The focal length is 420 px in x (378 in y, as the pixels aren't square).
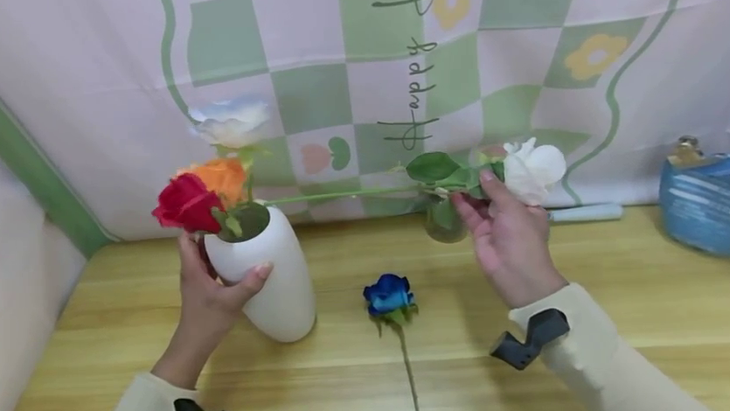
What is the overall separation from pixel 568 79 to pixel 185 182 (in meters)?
0.455

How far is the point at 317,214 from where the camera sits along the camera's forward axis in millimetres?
659

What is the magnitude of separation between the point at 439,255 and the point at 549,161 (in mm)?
264

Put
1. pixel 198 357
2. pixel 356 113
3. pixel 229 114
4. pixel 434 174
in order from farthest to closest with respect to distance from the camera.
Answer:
pixel 356 113 > pixel 434 174 > pixel 198 357 > pixel 229 114

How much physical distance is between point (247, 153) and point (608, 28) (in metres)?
0.405

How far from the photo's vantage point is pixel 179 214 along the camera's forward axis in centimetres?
31.0

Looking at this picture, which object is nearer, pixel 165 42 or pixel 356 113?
pixel 165 42

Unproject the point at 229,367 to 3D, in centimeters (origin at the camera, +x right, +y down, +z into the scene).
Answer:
(-17.7, 23.5, 52.9)

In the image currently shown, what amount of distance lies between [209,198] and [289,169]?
0.220m

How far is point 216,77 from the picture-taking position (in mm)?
433

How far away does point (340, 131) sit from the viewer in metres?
0.518

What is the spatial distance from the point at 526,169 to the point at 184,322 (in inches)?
14.81

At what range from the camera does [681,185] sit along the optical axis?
0.605m

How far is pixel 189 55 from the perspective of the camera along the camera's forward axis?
16.17 inches

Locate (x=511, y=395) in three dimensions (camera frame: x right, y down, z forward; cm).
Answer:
(16.2, 23.8, 49.6)

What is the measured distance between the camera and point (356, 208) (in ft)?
2.259

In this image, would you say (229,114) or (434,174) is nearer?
(229,114)

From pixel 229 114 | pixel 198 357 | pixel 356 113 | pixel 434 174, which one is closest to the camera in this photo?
pixel 229 114

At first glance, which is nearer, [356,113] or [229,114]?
[229,114]

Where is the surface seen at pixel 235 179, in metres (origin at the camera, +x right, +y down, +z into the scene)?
(-0.124, -0.027, 0.389)

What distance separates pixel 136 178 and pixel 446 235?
45.6 centimetres

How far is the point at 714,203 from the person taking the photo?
0.587 m

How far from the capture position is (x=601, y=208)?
673 millimetres
